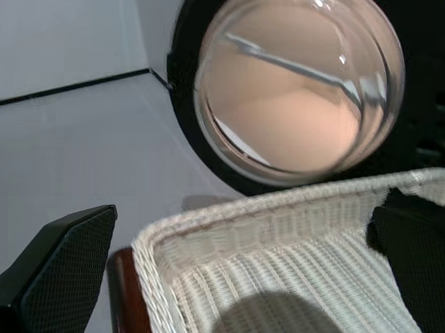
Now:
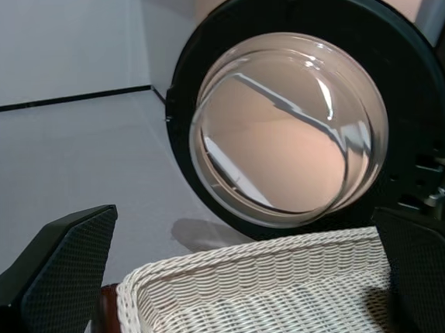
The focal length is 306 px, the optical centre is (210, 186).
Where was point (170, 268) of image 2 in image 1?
[185, 222]
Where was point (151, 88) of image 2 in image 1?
[150, 71]
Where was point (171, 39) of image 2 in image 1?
[168, 15]
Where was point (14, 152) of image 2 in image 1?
[19, 142]
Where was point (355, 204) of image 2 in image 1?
[371, 157]
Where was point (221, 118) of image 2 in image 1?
[226, 76]
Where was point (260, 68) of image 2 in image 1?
[264, 16]
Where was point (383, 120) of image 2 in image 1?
[398, 60]
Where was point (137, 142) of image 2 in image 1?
[141, 125]
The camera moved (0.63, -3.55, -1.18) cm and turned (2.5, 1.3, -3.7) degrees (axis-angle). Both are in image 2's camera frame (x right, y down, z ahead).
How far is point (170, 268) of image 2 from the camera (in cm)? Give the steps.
Same point in image 1: (185, 222)
Lens distortion: small
Without the rotation = (185, 222) rotated by (-2.5, -1.3, 3.7) degrees = (175, 234)
Disparity in y = 234 - 268 = -34 px
Pixels from centre = 234 - 186 = 48 px
Depth = (focal length * move down - pixels from centre * move ahead) / disparity = (306 * (-3.55) - 48 * (-1.18)) / (-34) = (-1086.3 - (-56.64)) / (-34) = -1029.66 / (-34) = 30.3 cm
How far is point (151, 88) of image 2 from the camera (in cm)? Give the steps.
Same point in image 1: (150, 71)
Lens distortion: small
Without the rotation = (150, 71) rotated by (-2.5, -1.3, 3.7) degrees = (151, 82)
Disparity in y = 82 - 88 = -6 px, too small to triangulate
Depth by eye ~ 175.6 cm
